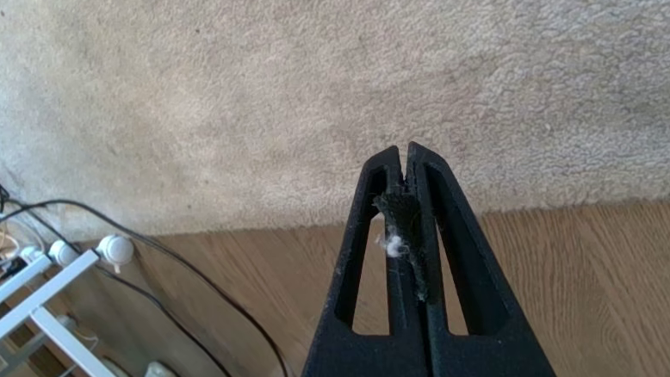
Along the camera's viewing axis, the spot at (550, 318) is 448 mm out.
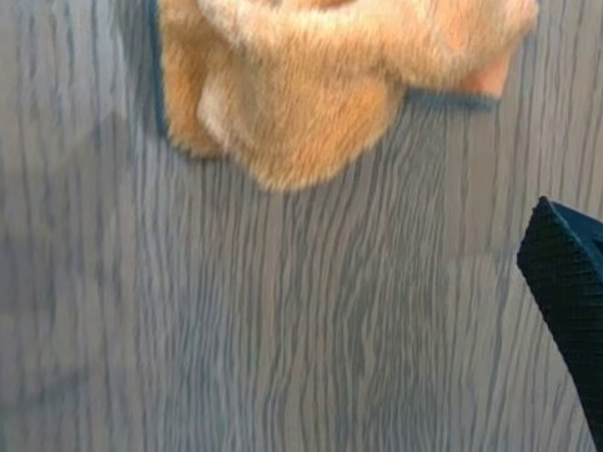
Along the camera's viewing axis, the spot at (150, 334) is 319 mm out.
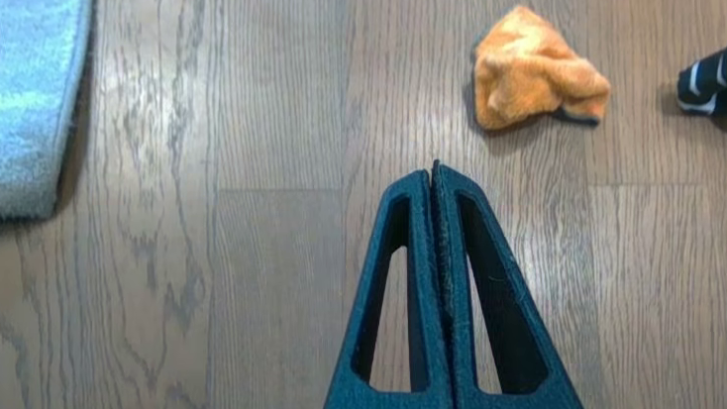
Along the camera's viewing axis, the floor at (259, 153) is 652 mm out.
